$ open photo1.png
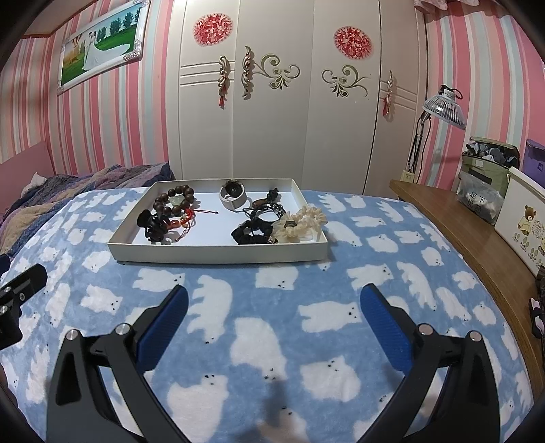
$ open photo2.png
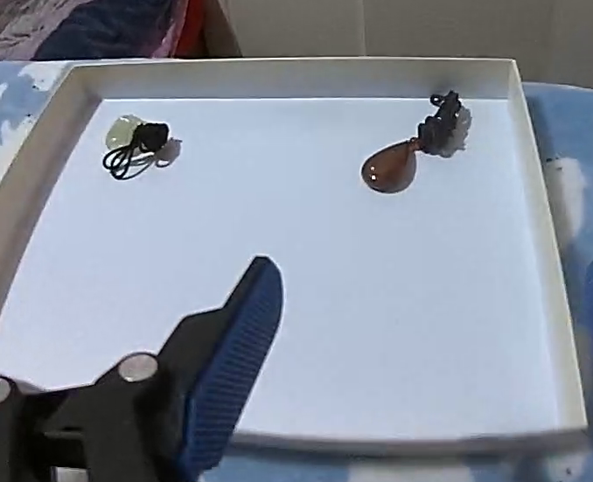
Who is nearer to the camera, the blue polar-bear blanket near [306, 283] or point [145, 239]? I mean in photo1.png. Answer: The blue polar-bear blanket near [306, 283], by the look of it.
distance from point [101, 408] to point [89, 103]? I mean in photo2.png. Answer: It comes to 36.3 centimetres.
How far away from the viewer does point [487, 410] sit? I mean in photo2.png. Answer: 22.8 centimetres or so.
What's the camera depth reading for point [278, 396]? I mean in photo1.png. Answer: About 14.0 centimetres from the camera.
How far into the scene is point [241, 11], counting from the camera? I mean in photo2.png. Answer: Maybe 112.1 centimetres.
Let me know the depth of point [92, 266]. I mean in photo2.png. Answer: Roughly 31.0 centimetres.
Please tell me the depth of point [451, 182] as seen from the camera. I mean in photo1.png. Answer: Looks like 87.3 centimetres.
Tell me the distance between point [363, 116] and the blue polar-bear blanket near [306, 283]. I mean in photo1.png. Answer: Approximately 109.6 centimetres.
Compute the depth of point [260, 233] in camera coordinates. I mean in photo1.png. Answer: Approximately 34.8 centimetres.
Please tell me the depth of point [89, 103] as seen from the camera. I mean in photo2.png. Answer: Looks like 39.3 centimetres.
